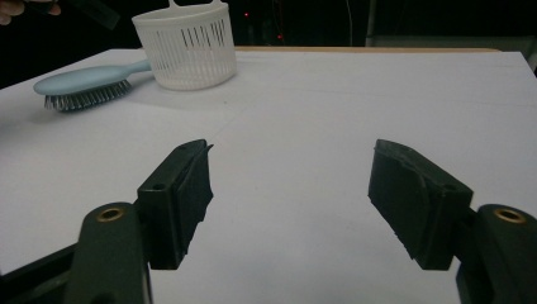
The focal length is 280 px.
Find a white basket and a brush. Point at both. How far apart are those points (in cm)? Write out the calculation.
White basket: pixel (185, 36), depth ~ 33.3 cm
Brush: pixel (75, 90), depth ~ 34.4 cm
Gap across the image ~ 15.6 cm
Depth gap = 34.4 - 33.3 = 1.1 cm
Straight-line distance = sqrt(gap across the image**2 + depth gap**2) = sqrt(15.6**2 + 1.1**2) = 15.6 cm
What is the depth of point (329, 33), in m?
1.643
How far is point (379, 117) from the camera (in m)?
0.266
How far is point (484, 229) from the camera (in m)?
0.060
